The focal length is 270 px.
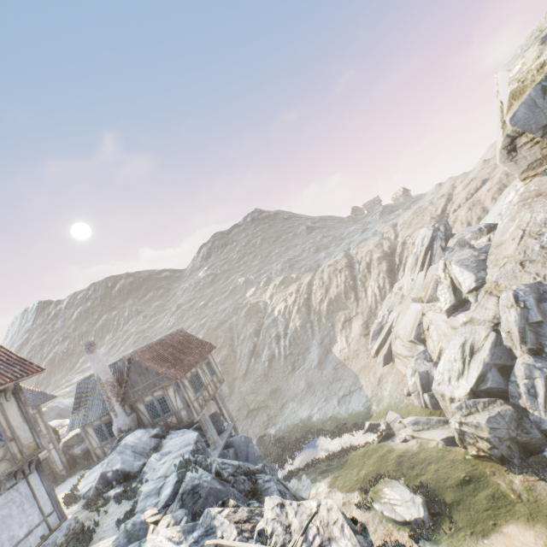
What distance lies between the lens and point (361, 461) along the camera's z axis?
1984cm

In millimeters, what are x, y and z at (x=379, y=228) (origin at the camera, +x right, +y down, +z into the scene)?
(24206, -10290, 62719)

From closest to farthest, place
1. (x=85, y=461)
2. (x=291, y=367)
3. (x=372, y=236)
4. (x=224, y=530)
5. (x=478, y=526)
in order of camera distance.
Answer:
(x=224, y=530)
(x=478, y=526)
(x=85, y=461)
(x=291, y=367)
(x=372, y=236)

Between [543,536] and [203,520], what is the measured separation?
1267 cm

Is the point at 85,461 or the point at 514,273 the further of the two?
the point at 85,461

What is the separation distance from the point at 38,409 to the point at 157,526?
60.3 ft

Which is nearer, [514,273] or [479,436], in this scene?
[479,436]

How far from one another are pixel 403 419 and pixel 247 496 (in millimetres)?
15199

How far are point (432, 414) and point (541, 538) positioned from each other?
11.6 metres

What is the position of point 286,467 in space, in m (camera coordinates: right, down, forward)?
(1.23, 17.98, 25.41)

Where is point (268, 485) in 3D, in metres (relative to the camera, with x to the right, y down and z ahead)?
(-0.24, 10.62, 13.73)

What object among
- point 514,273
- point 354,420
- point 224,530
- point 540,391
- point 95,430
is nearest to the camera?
point 224,530

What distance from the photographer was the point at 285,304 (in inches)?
2212

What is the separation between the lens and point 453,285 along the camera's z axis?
77.5 ft

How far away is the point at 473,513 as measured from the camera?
1270 cm

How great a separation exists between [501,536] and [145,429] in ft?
62.5

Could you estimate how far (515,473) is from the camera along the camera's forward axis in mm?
13766

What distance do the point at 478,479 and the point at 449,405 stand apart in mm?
5339

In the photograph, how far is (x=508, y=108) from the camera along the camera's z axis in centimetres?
1842

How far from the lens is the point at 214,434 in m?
19.9

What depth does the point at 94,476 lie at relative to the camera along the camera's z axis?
16469 millimetres

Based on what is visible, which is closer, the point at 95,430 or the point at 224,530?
the point at 224,530

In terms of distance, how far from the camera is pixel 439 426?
19516 mm
